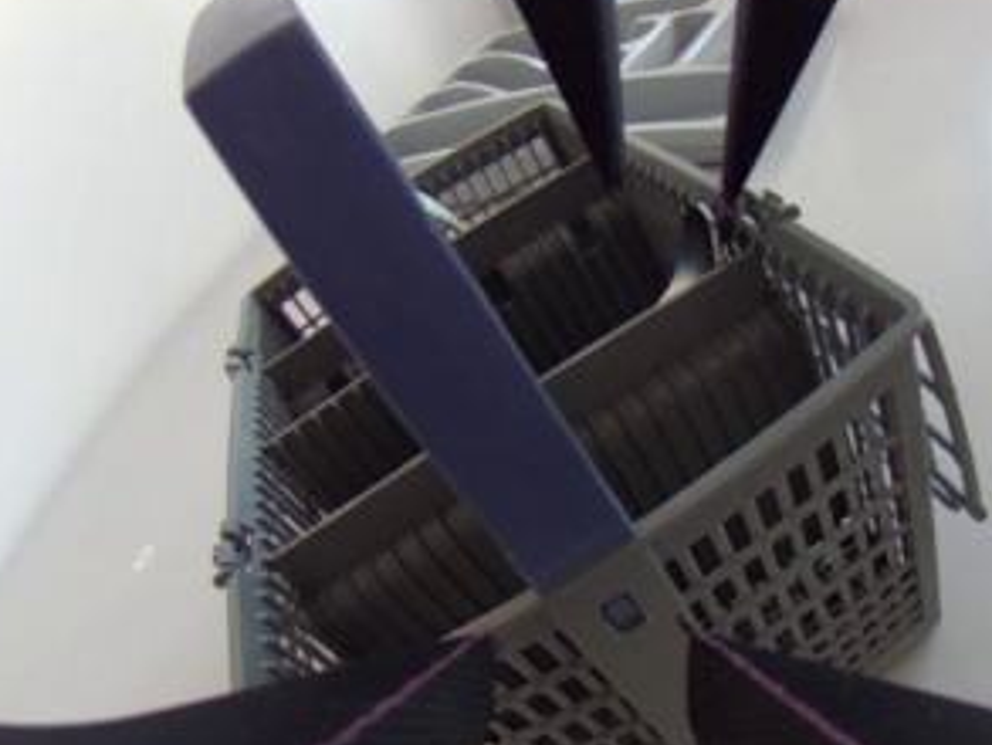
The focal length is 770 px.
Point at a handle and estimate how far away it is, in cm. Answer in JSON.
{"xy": [269, 99], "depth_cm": 6.8}
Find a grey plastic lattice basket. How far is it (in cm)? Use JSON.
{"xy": [749, 391], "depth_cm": 18.2}
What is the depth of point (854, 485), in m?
0.14
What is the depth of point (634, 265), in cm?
26.4
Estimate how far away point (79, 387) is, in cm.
62.9
